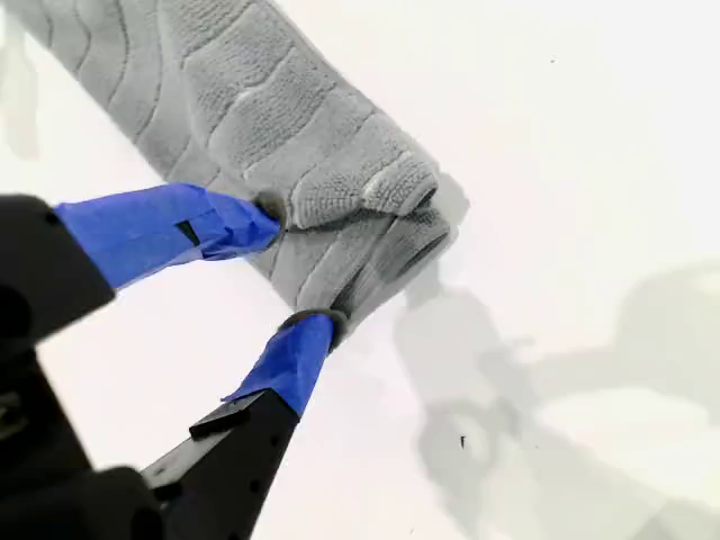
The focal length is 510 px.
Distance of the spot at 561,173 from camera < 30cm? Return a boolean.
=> True
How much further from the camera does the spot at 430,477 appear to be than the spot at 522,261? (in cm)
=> 3.1cm.
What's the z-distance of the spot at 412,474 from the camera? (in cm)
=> 22.7cm.
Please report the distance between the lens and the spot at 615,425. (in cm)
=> 18.6cm.
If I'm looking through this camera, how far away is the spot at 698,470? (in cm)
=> 17.7cm.
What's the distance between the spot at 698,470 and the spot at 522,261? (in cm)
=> 9.4cm.
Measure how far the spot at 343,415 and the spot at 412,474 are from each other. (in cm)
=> 4.0cm.
